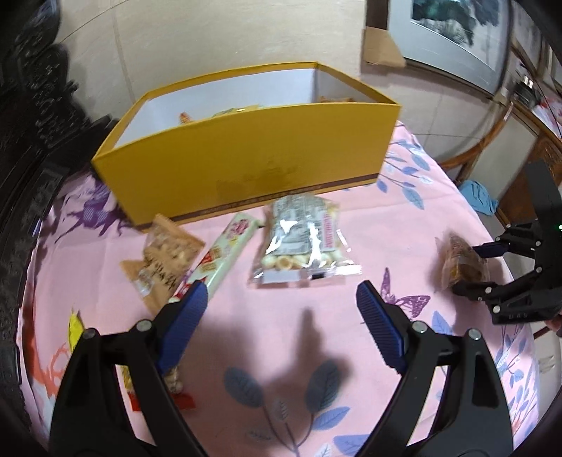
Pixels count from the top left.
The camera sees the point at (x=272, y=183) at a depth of 9.0 inches.
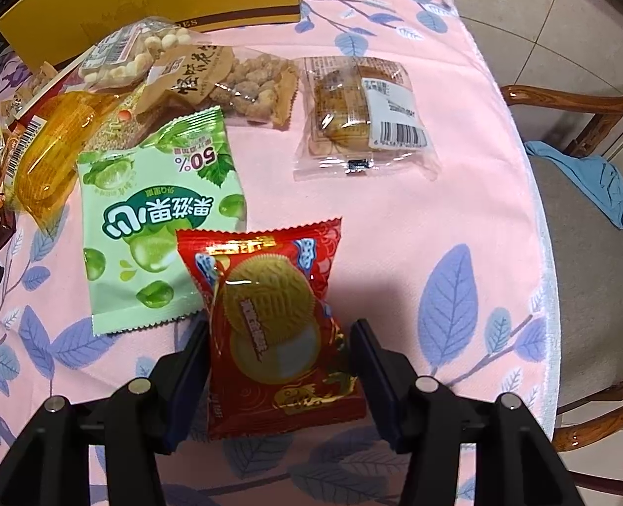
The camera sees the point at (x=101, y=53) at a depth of 5.9 inches.
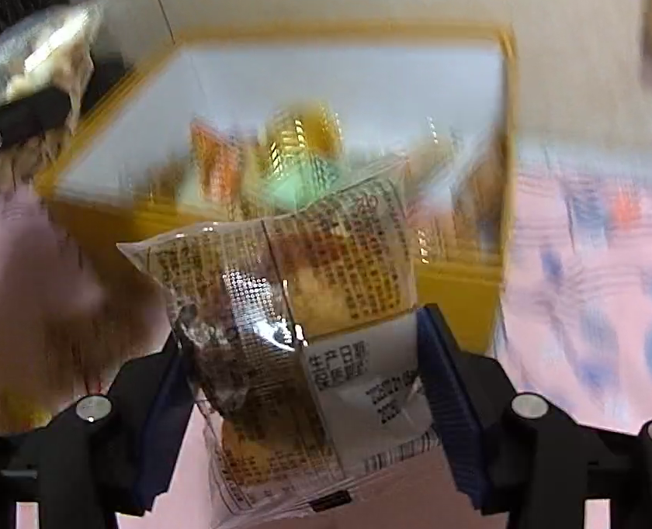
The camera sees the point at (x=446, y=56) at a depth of 13.7 inches.
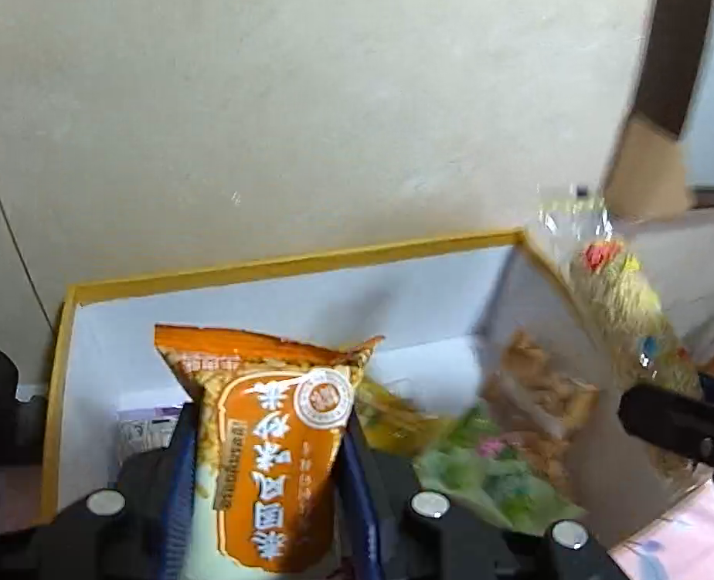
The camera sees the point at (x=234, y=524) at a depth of 3.5 inches.
